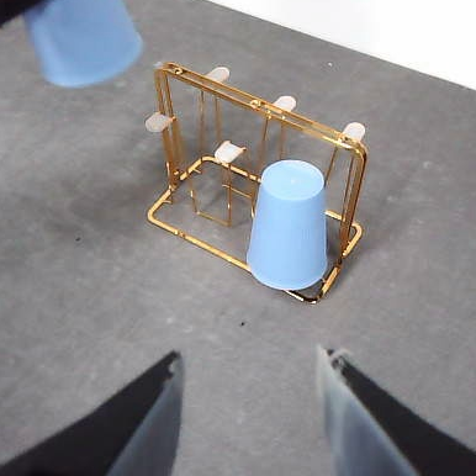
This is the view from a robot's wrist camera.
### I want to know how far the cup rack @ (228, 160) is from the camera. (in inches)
20.3 in from the camera.

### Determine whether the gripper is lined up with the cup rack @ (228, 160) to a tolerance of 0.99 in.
no

